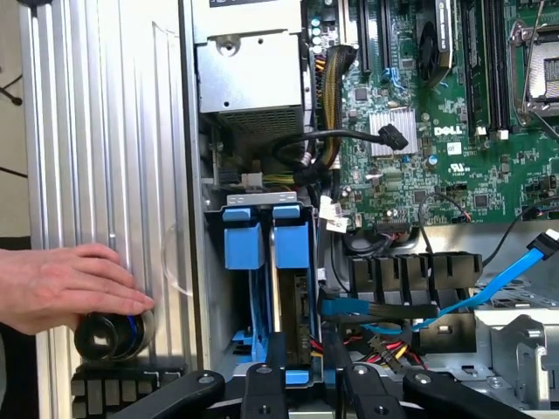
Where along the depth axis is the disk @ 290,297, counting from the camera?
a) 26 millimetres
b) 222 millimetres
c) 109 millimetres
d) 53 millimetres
b
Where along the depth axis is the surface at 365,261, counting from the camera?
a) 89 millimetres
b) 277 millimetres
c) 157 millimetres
b
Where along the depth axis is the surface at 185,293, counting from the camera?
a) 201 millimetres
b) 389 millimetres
b
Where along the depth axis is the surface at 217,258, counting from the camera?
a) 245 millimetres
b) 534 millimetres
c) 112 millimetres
a
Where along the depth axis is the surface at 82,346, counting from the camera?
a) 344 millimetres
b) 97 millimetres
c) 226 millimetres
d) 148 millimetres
a
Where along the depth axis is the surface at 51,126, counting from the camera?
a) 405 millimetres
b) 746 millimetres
a
